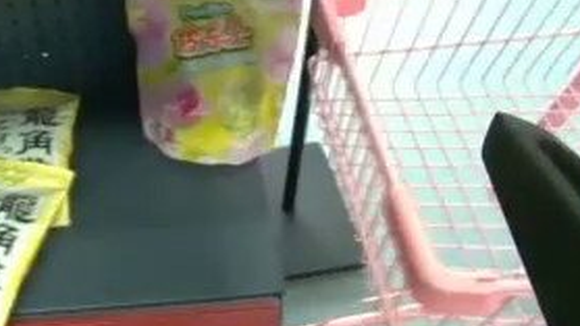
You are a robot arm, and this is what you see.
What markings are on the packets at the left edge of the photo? Large dark Chinese characters
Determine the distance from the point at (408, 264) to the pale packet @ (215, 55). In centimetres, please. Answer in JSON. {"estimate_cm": 32.2}
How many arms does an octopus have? An octopus has eight arms.
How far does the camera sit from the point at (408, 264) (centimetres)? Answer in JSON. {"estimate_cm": 42.2}
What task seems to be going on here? The gripper seems to be moving packaged goods between the shelf and the cart.
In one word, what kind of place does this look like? Store
